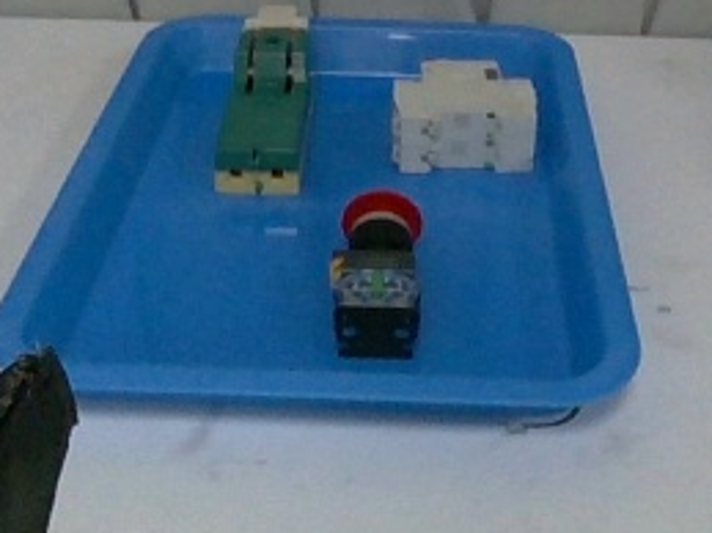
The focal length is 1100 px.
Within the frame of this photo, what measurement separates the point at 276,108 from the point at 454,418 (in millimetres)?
219

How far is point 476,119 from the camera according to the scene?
58.3 cm

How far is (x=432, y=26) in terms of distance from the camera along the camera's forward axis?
2.245 feet

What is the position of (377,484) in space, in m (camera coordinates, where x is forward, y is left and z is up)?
(0.433, -0.009, -0.083)

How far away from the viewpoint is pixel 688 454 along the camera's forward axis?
0.442 metres

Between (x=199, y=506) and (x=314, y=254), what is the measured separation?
0.157 meters

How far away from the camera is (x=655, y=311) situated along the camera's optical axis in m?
0.511

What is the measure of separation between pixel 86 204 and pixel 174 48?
0.597 ft

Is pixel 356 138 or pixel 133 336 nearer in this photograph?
pixel 133 336

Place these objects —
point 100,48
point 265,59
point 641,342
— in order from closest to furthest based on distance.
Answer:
point 641,342, point 265,59, point 100,48

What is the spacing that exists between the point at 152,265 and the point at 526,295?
7.07 inches

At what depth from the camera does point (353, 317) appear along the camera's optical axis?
46.8cm

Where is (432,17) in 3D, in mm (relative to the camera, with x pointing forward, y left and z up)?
(732, -52, 169)

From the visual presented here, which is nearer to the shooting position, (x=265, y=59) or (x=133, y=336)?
(x=133, y=336)

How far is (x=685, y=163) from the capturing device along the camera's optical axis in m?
0.608

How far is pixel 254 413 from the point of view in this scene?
46.4 centimetres

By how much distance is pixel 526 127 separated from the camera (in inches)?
23.02

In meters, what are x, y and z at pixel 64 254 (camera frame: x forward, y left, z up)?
(0.499, 0.130, 0.006)

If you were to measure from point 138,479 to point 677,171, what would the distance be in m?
0.338

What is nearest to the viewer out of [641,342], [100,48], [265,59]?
[641,342]

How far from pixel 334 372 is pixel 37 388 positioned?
387 mm

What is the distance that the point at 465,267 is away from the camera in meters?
0.537
